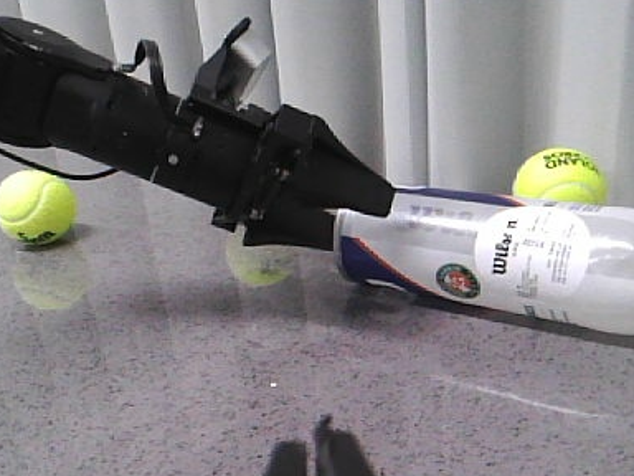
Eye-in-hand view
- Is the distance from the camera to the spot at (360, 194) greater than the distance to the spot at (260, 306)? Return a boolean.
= false
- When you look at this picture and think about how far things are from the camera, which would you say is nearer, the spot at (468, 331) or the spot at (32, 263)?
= spot at (468, 331)
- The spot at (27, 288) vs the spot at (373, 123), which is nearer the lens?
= spot at (27, 288)
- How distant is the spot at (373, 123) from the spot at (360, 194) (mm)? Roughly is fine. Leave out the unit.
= 307
